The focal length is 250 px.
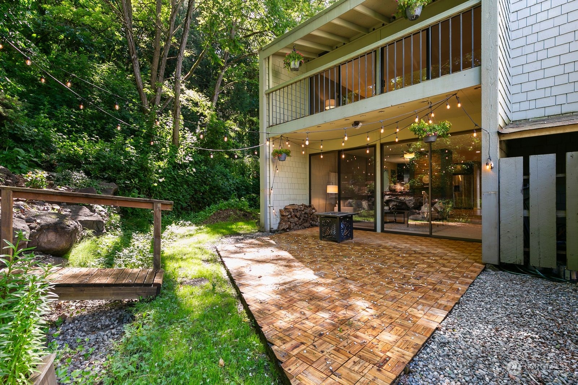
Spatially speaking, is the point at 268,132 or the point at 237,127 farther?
the point at 237,127

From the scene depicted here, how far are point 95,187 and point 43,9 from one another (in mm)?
7892

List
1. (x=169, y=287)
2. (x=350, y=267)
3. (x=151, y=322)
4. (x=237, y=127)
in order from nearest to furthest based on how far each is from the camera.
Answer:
(x=151, y=322)
(x=169, y=287)
(x=350, y=267)
(x=237, y=127)

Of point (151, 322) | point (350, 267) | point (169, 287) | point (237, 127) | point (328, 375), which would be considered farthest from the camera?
point (237, 127)

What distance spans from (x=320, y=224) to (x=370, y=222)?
216cm

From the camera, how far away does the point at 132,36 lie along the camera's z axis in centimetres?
814

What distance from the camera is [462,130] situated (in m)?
5.72

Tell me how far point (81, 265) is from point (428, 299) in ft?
16.4

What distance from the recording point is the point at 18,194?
2535 mm

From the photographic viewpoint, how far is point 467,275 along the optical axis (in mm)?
3561

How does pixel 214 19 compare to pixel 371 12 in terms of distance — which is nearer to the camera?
pixel 371 12

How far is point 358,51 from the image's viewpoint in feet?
18.2

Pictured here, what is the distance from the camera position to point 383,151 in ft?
23.3

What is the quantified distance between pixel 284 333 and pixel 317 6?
13891 millimetres

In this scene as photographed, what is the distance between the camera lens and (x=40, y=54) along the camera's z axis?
712cm

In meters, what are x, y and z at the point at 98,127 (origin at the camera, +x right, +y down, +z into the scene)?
(-6.22, -2.12, 7.98)

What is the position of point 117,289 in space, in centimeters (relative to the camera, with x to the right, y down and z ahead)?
(-188, 106, 269)

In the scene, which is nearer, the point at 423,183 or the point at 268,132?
the point at 423,183

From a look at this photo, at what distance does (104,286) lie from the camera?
263 cm

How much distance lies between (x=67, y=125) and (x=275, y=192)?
6.22 metres

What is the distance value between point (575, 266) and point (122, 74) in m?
13.2

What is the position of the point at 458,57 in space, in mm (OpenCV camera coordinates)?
(4128, -3290, 5953)

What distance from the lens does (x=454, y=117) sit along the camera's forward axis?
5781mm
